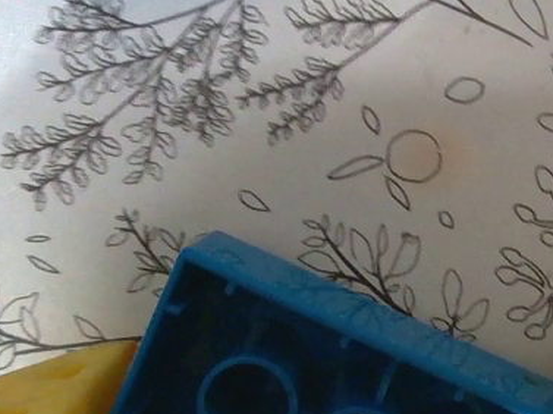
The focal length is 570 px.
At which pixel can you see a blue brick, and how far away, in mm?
(316,344), 91 mm

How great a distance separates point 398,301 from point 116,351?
0.045m

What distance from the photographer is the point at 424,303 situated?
0.313 ft

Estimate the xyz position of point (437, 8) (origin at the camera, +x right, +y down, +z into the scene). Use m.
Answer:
(0.027, -0.033, 0.090)

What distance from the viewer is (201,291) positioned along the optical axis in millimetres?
91

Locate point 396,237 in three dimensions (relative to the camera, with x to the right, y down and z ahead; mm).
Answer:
(20, 5, 95)

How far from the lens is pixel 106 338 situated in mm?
104

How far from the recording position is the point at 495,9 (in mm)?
89

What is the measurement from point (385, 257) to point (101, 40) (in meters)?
0.060

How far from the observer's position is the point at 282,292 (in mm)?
81

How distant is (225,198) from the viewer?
98 mm

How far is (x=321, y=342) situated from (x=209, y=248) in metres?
0.023

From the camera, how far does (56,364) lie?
3.49 inches

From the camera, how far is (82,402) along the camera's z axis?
0.260ft

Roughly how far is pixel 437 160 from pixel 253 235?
3.3 cm
